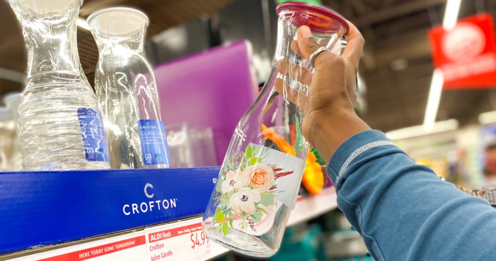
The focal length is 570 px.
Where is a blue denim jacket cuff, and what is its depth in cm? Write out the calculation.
Pixel: (353, 151)
Endpoints: (327, 171), (379, 131)
Span in pixels = sqrt((379 - 327)**2 + (171 - 131)**2) = 66 px
Physical span ~ 7.7 cm
Depth = focal length * physical span / span in pixels = 570 * 7.7 / 66 = 66.5 cm
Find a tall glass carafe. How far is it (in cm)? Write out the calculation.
Pixel: (128, 91)
Endpoints: (113, 8), (143, 167)
Span in pixels = sqrt((143 - 113)**2 + (167 - 8)**2) = 162 px
Physical span ~ 24.9 cm
Depth = focal length * physical span / span in pixels = 570 * 24.9 / 162 = 87.6 cm
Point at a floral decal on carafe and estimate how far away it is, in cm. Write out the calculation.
Pixel: (251, 191)
Endpoints: (223, 234), (276, 152)
Span in pixels = sqrt((276 - 223)**2 + (234 - 152)**2) = 98 px
Physical span ~ 12.0 cm
Depth = focal length * physical span / span in pixels = 570 * 12.0 / 98 = 69.8 cm
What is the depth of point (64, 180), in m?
0.630
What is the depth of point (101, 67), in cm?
89.4
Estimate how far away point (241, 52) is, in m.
1.269
